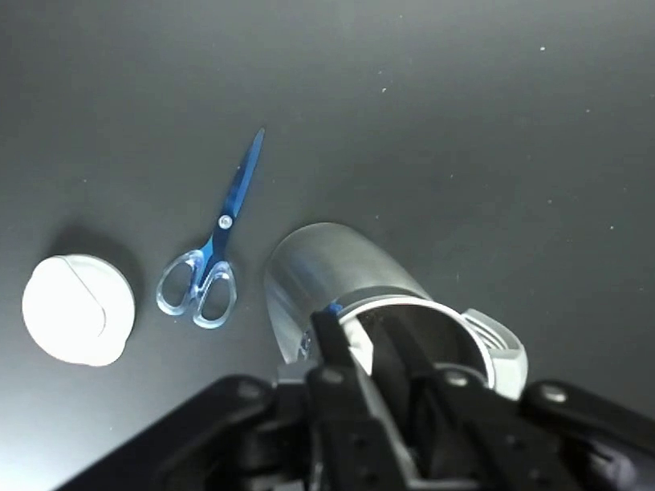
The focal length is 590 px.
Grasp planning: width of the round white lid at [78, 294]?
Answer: 8.8 cm
